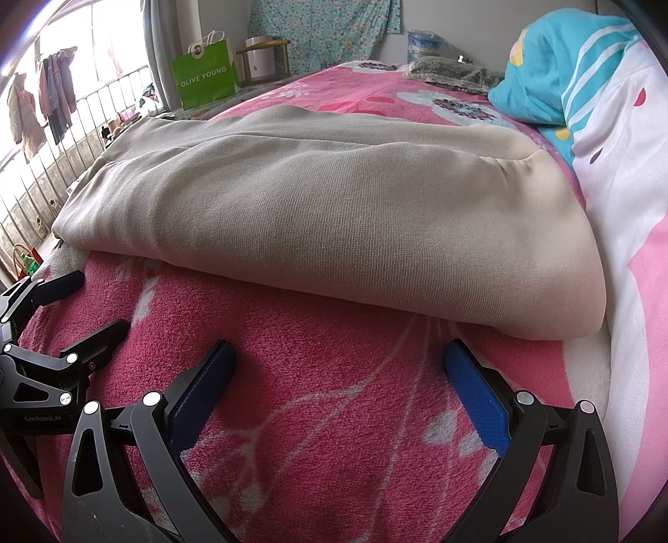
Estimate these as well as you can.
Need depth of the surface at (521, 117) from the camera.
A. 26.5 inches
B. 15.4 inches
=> B
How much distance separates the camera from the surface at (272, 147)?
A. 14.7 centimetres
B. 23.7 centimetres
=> A
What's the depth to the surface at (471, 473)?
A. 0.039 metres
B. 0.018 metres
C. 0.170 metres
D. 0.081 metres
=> D
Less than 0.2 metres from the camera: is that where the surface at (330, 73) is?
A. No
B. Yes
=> A
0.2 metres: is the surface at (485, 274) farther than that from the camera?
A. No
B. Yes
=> A
